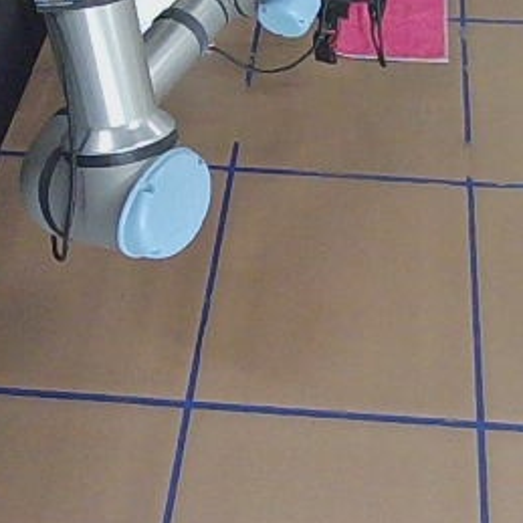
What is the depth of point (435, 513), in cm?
94.4
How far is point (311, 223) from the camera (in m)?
1.19
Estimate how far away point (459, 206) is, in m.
1.22
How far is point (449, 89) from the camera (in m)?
1.36
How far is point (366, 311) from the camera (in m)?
1.10
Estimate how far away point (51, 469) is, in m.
0.97
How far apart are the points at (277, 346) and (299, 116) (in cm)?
43.8
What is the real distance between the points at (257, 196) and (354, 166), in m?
0.17
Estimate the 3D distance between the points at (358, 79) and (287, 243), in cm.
37.6
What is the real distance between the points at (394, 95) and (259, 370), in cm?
56.4
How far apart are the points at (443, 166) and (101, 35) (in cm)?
69.6
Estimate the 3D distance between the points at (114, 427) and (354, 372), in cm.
33.4
